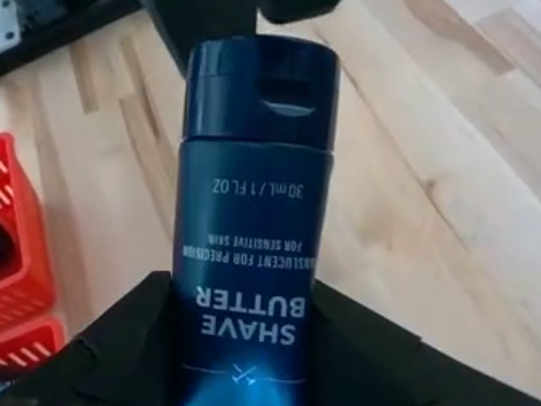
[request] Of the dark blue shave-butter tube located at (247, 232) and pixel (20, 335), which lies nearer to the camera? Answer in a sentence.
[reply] The dark blue shave-butter tube located at (247, 232) is nearer.
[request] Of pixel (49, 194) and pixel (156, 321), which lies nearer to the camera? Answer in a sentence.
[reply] Pixel (156, 321) is nearer.
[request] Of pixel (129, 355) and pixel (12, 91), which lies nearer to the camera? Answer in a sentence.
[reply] Pixel (129, 355) is nearer.
